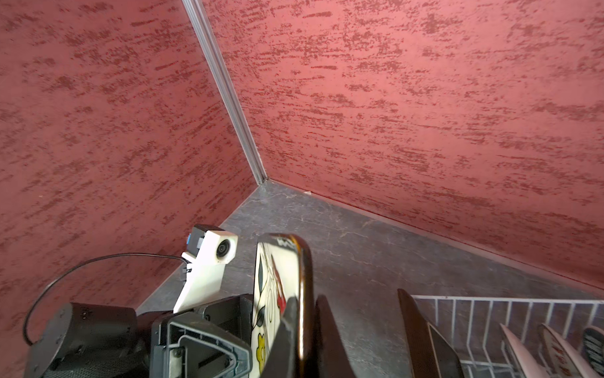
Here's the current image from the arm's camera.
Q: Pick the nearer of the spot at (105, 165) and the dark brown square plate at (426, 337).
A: dark brown square plate at (426, 337)
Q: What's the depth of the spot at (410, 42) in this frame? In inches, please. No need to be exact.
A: 14
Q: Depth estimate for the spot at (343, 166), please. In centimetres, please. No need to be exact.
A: 62
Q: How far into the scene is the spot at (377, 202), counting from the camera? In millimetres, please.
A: 630
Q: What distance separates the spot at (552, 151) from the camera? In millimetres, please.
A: 340
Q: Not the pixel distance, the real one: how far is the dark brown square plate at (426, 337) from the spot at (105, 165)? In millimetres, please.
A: 681
